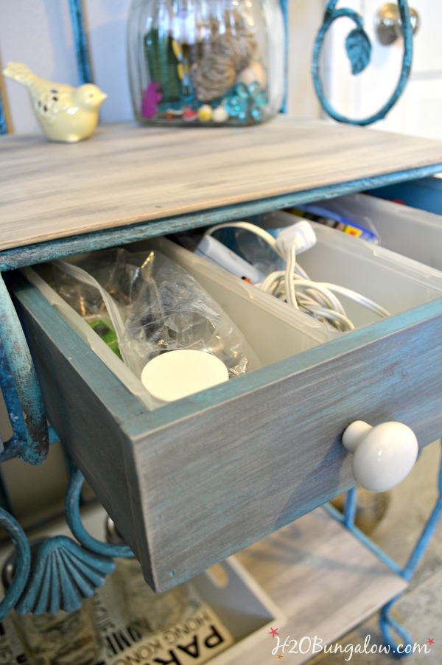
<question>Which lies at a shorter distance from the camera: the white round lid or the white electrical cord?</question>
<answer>The white round lid is closest.</answer>
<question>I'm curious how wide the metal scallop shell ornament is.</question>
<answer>0.075 meters or so.</answer>
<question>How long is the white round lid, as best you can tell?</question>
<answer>It comes to about 0.047 meters.</answer>
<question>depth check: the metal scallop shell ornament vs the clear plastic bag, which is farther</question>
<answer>It's the metal scallop shell ornament.</answer>
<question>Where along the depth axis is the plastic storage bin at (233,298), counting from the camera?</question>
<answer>Depth: 0.543 meters.</answer>
